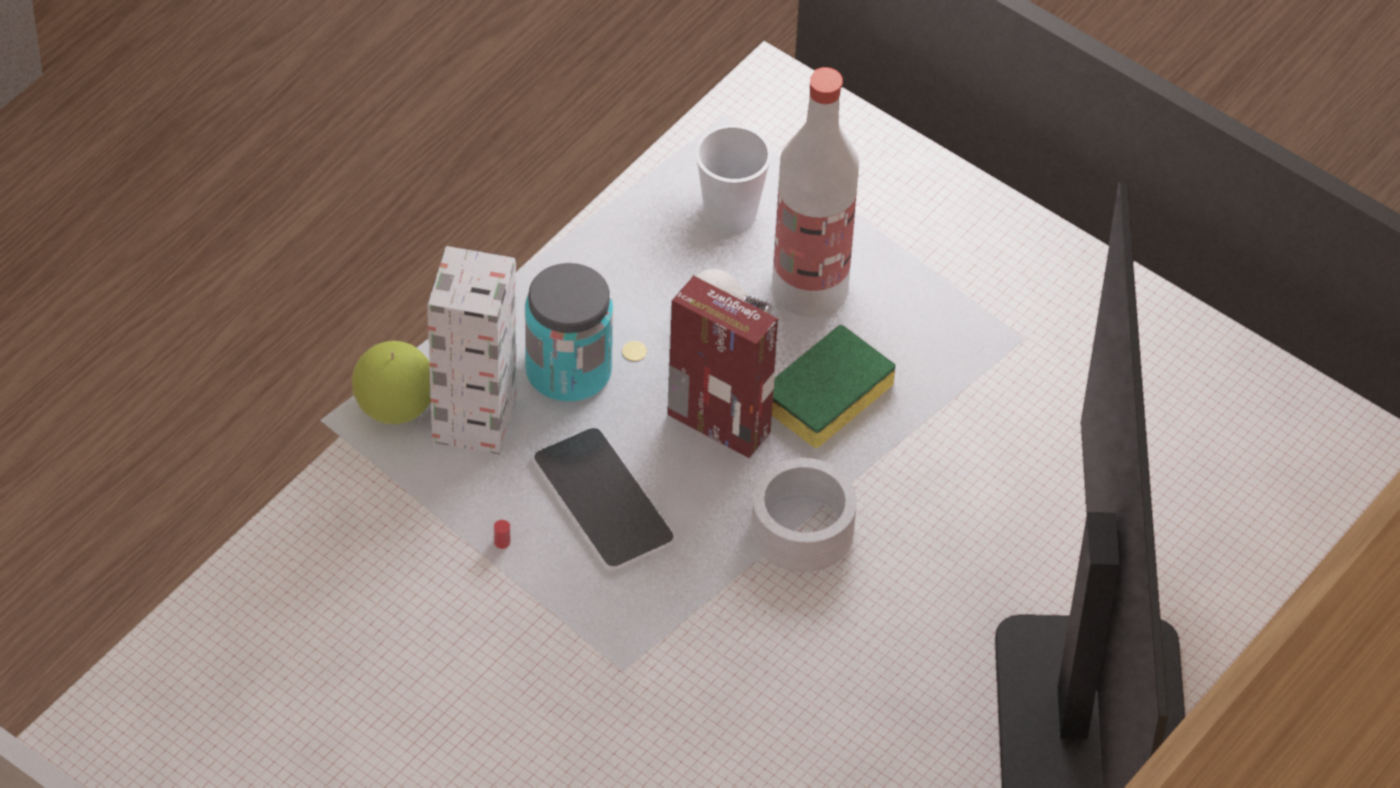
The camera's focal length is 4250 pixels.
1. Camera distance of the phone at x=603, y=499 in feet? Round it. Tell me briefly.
Looking through the camera, the phone at x=603, y=499 is about 13 feet away.
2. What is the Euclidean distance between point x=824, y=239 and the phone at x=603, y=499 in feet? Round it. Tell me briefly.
Taking depth into account, point x=824, y=239 and the phone at x=603, y=499 are 1 foot apart.
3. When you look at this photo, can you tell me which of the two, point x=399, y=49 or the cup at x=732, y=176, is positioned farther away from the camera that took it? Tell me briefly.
Between point x=399, y=49 and the cup at x=732, y=176, the one lying at greater depth is point x=399, y=49.
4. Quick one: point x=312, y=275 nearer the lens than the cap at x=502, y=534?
No
